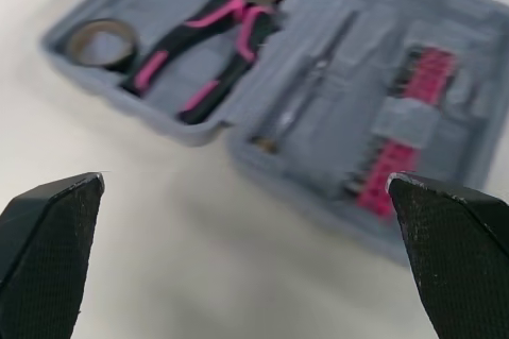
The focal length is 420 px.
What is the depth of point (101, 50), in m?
0.254
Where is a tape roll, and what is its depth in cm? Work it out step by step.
Pixel: (100, 43)
Endpoints: (67, 37), (137, 49)
Span in the image = √((137 − 67)² + (49 − 37)²) = 71 px
True span ≈ 4.5 cm
Distance from the camera = focal length × true span ÷ span in the image = 420 × 4.5 ÷ 71 = 26.6 cm
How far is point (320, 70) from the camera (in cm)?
24.6
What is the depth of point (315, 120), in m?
0.232
